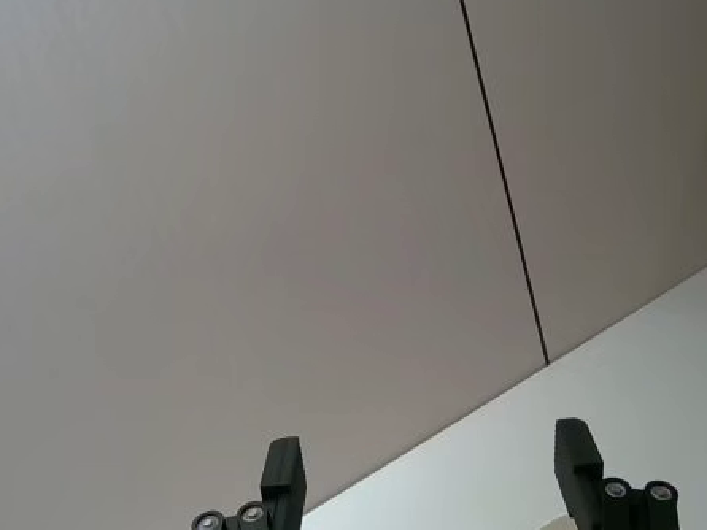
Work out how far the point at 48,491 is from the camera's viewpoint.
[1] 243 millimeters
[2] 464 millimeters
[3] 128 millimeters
2
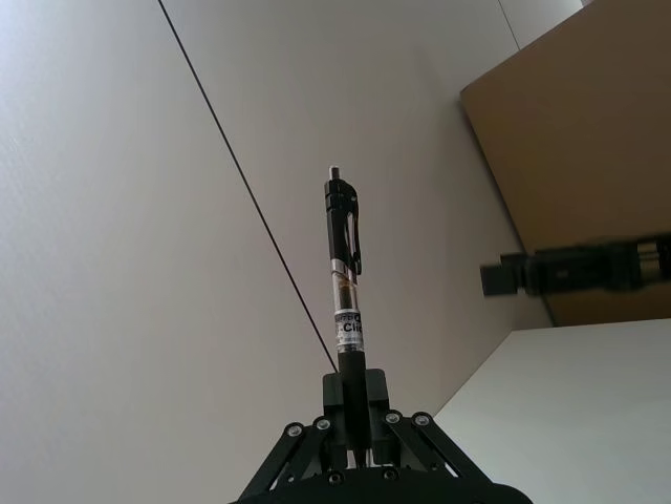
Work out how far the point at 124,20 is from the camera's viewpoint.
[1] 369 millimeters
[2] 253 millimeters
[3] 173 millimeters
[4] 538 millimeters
4
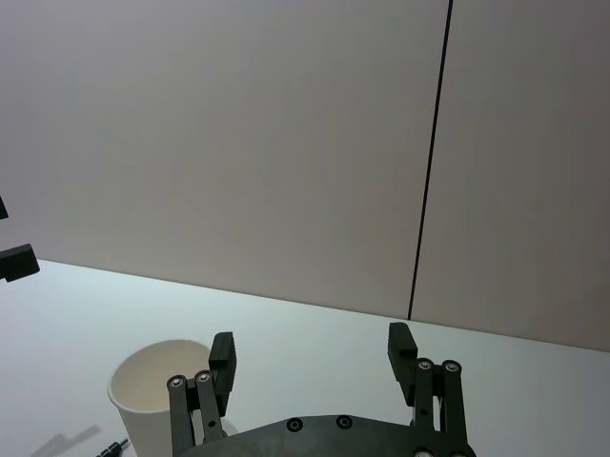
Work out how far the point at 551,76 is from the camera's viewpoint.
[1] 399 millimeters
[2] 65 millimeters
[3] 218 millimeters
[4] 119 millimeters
1
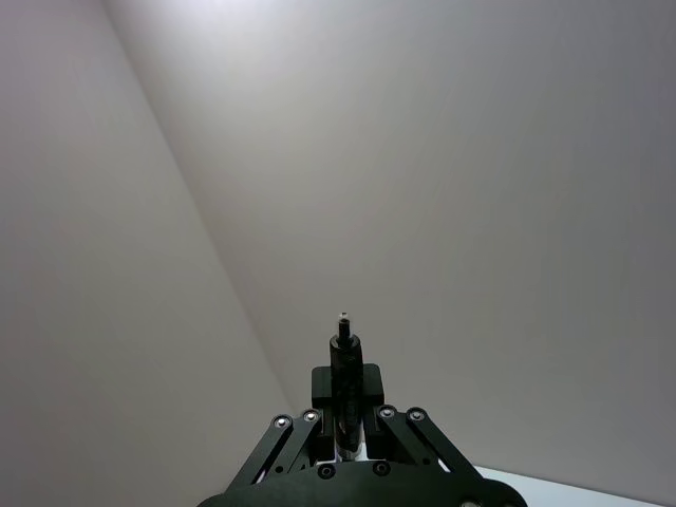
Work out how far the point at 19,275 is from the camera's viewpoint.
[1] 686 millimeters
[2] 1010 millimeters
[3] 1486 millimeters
1
